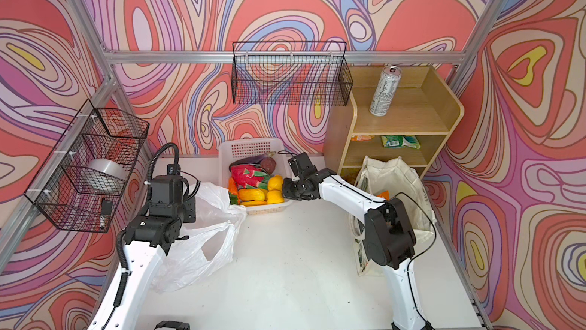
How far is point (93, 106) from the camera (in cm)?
82.6
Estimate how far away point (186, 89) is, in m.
1.036
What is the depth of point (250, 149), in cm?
118.4
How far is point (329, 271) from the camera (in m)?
0.901
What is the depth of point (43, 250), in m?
0.684
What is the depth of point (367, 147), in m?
1.041
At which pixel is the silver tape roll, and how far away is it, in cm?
(110, 167), 74.9 cm
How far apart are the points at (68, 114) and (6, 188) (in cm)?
26.8
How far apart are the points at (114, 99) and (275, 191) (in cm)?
67.8
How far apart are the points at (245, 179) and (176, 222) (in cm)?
51.3
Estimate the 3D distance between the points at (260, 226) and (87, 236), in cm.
55.3
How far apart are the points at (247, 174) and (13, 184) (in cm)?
65.2
